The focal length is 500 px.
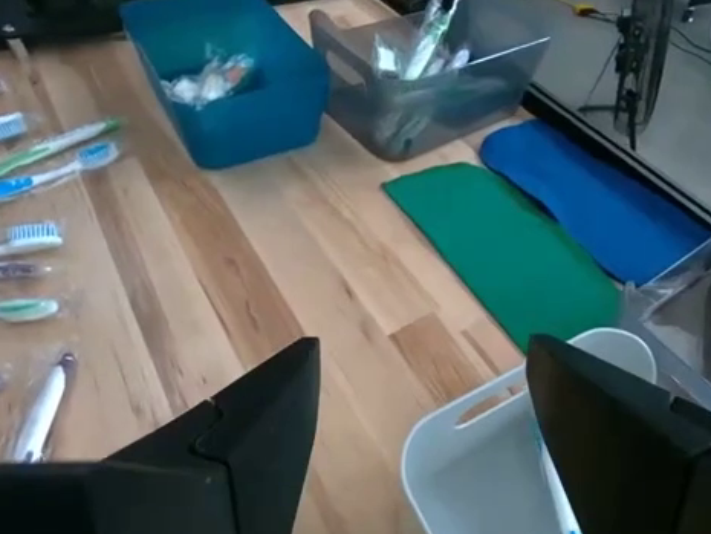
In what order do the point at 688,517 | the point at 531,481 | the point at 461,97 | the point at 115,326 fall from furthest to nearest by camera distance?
the point at 461,97 > the point at 115,326 > the point at 531,481 > the point at 688,517

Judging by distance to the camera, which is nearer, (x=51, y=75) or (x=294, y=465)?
(x=294, y=465)

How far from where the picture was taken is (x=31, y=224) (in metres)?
0.359

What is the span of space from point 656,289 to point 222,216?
0.322 meters

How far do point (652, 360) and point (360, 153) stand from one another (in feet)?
0.952

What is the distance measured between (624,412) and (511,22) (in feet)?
1.623

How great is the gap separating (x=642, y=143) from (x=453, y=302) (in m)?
2.022

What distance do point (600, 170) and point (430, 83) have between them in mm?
180

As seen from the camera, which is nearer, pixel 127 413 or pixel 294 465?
pixel 294 465

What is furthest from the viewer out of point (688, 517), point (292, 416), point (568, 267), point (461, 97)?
point (461, 97)

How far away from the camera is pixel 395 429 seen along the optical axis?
0.275 metres

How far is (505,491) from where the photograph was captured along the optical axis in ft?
0.827

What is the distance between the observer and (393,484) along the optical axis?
0.840 ft

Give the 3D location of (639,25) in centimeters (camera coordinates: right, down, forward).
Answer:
(96.6, -82.1, 160.1)

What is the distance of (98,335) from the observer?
1.002 feet

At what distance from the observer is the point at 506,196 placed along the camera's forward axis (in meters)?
0.404

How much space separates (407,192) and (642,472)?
0.350m

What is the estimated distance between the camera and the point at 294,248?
359 mm

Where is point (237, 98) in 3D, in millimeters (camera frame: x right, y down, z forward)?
(-86, -124, 367)

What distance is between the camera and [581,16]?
2664mm

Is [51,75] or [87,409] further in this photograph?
[51,75]

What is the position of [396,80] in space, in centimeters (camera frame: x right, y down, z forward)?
(3.1, -13.8, 36.4)

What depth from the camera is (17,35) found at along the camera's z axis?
1.617 feet
